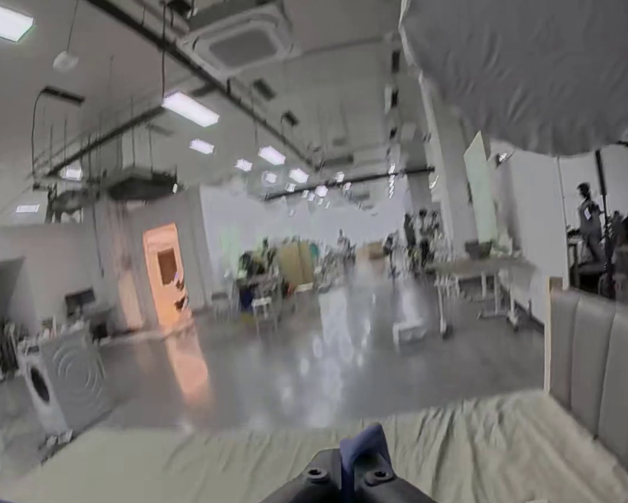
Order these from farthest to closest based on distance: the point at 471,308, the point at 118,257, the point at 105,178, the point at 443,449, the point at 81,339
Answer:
the point at 118,257, the point at 105,178, the point at 471,308, the point at 81,339, the point at 443,449

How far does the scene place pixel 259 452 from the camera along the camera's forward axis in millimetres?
892

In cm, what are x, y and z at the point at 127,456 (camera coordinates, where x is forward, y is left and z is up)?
(94.1, 72.0, -71.0)

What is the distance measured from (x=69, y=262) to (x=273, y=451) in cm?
743.6

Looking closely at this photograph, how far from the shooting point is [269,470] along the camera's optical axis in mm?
790

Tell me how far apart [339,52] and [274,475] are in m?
6.936

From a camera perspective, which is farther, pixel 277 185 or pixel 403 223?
pixel 277 185

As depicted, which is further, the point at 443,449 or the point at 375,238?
the point at 375,238

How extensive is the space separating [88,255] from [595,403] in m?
8.482

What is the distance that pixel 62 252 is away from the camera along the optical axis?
19.594 feet

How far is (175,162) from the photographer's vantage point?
7.249 meters

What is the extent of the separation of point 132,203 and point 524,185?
7.871 m

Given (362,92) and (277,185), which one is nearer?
(362,92)

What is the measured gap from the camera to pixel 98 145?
4.912 meters

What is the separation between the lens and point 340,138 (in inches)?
303.24

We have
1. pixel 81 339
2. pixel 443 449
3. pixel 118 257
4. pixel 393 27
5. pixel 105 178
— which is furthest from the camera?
pixel 118 257

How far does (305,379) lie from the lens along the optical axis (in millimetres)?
2698

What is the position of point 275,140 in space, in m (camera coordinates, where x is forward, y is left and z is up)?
(7.623, 0.929, 2.624)

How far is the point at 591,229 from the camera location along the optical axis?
3.641 m

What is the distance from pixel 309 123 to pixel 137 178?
4.050 meters

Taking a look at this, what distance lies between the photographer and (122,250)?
22.899ft

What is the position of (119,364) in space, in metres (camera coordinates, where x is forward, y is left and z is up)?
(4.228, 2.961, -1.544)

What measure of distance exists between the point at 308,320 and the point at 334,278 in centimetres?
208.0
